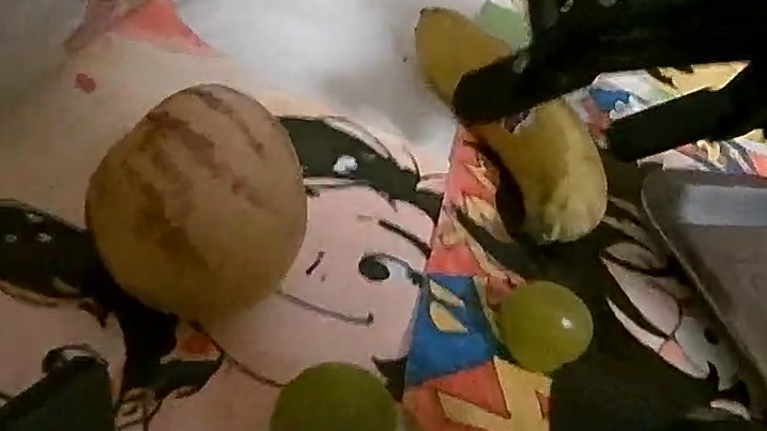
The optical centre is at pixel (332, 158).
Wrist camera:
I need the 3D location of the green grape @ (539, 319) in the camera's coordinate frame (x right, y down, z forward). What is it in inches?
[2.2, 1.5, 7.9]

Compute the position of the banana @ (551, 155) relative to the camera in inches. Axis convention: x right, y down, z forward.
[3.0, -0.3, 10.3]

